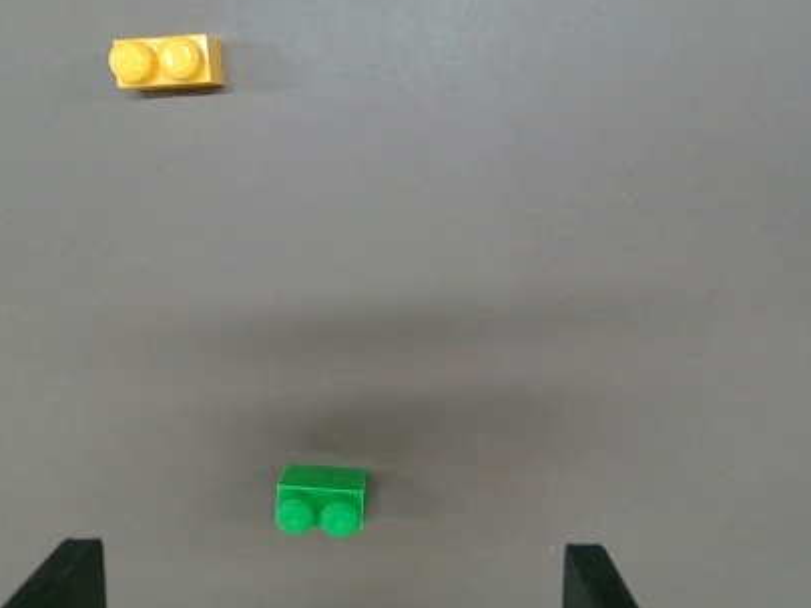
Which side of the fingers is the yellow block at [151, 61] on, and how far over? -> Left: 14.2 cm
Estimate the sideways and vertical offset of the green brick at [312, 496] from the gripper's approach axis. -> Left: 4.4 cm / down: 13.6 cm
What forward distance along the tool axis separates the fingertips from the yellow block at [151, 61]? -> Approximately 34.9 cm
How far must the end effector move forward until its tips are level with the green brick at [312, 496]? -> Approximately 37.9 cm
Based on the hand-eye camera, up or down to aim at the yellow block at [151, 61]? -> Up
